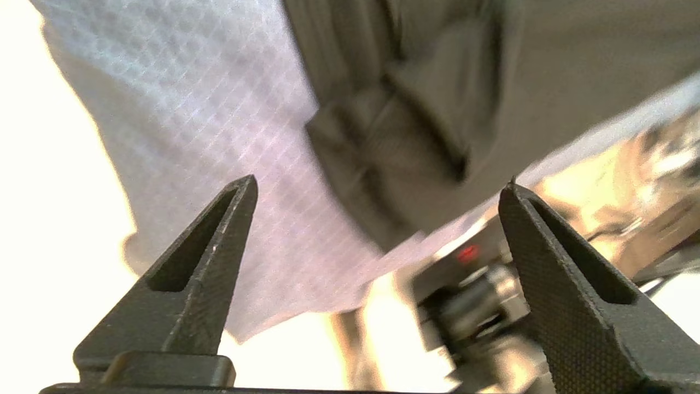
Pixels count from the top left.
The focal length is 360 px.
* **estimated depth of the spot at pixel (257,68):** 0.17m
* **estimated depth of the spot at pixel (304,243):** 0.20m
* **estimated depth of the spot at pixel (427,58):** 0.17m
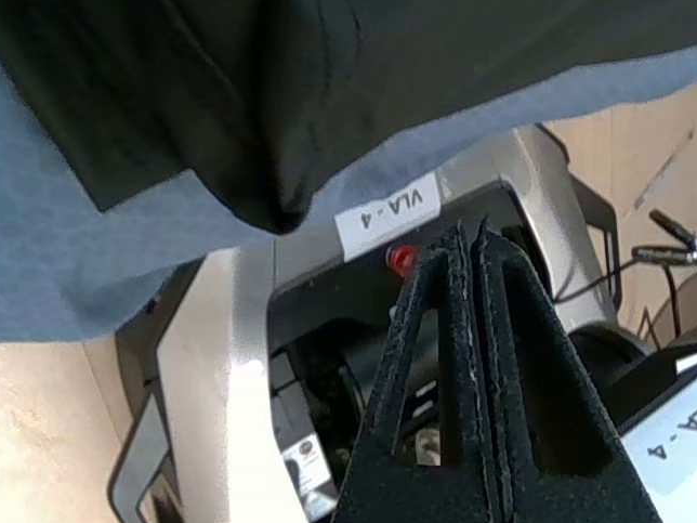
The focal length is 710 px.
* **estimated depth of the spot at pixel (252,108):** 0.13m
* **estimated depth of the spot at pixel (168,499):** 0.60m
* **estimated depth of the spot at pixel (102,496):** 0.82m
